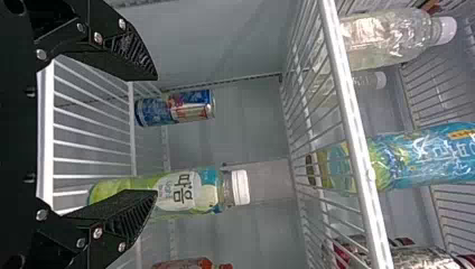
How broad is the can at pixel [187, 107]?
1.9 inches
